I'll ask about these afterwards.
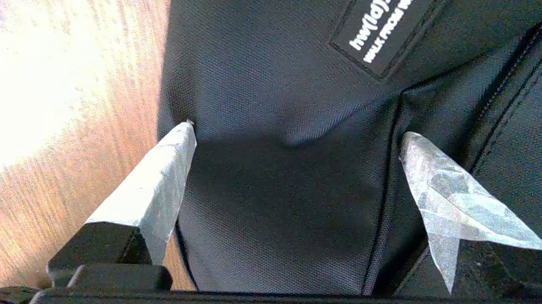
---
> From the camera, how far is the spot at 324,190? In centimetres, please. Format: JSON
{"estimate_cm": 12.0}
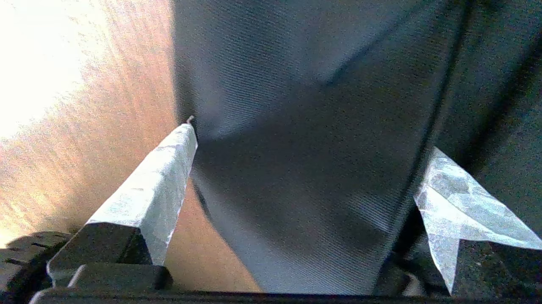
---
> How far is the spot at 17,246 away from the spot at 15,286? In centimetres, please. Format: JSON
{"estimate_cm": 4.7}
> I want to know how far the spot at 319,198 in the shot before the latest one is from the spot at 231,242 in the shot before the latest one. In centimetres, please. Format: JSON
{"estimate_cm": 4.6}
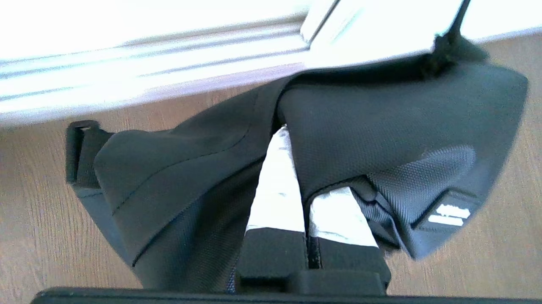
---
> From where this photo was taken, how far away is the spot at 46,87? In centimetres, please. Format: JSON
{"estimate_cm": 47.3}
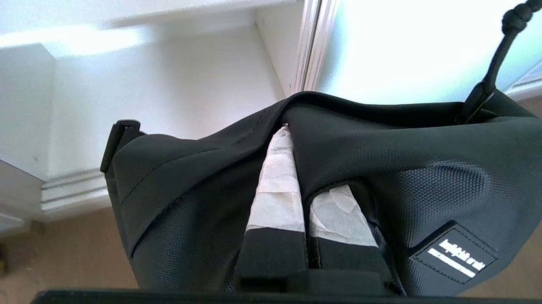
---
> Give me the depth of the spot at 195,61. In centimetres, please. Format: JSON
{"estimate_cm": 102.1}
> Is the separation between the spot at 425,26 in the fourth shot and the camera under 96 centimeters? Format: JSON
{"estimate": true}
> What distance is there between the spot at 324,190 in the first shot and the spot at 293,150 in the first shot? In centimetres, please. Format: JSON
{"estimate_cm": 2.2}
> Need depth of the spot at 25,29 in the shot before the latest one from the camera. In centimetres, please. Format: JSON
{"estimate_cm": 47.8}
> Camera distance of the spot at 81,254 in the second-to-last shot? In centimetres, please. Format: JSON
{"estimate_cm": 56.8}
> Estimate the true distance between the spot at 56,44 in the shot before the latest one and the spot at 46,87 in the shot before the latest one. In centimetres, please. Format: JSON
{"estimate_cm": 8.7}
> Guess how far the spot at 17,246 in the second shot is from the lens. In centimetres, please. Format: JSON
{"estimate_cm": 29.6}
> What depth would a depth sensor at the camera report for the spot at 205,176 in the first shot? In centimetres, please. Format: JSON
{"estimate_cm": 12.9}
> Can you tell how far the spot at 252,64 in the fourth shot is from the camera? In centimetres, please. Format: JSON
{"estimate_cm": 102.4}
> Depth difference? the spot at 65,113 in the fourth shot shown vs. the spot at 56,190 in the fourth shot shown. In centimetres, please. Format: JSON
{"estimate_cm": 12.6}
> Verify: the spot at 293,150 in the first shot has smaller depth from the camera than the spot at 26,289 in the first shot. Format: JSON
{"estimate": true}
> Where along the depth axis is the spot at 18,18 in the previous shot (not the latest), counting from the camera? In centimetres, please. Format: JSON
{"estimate_cm": 47.6}
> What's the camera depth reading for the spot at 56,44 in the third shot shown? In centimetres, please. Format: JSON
{"estimate_cm": 49.2}
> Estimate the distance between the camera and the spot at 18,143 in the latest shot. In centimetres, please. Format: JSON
{"estimate_cm": 74.0}
